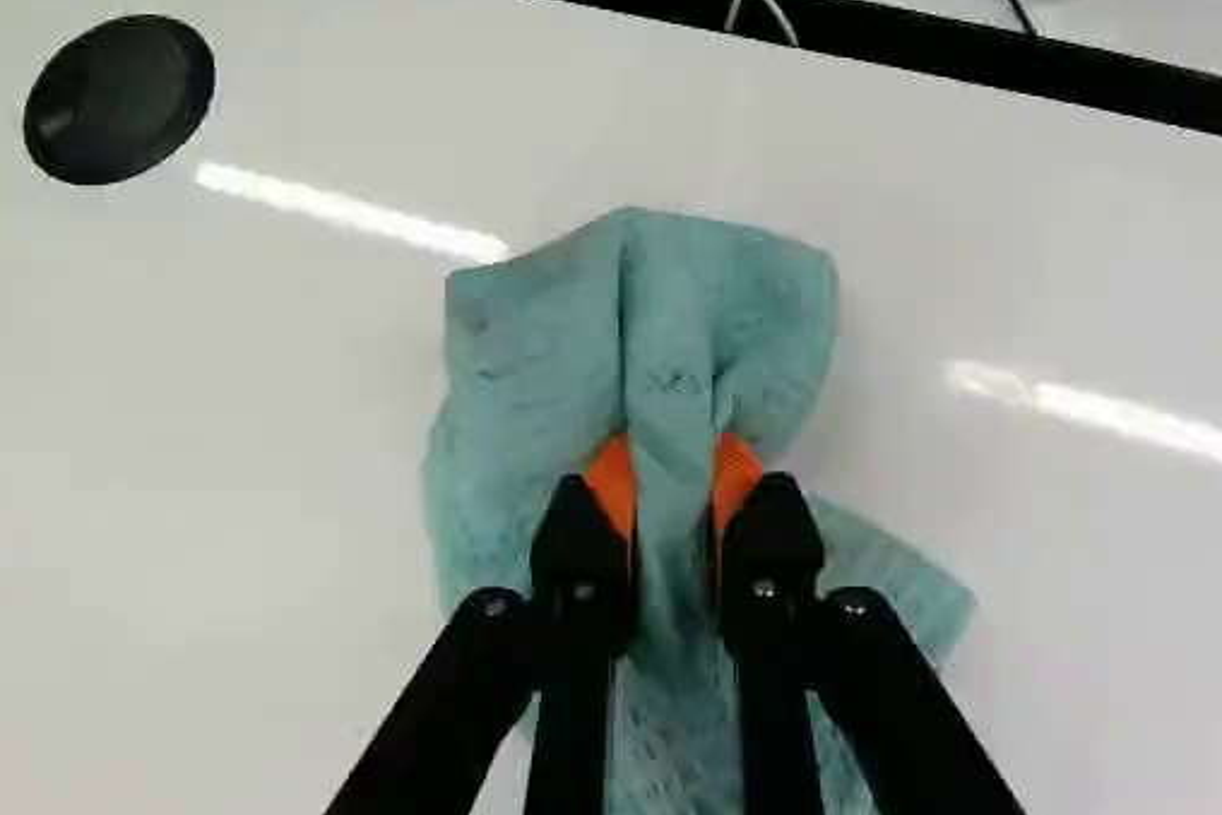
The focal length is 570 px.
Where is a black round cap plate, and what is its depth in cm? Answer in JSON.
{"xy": [116, 99], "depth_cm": 25.1}
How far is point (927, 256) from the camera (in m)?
0.23
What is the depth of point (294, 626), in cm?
20.0
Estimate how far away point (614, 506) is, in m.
0.13
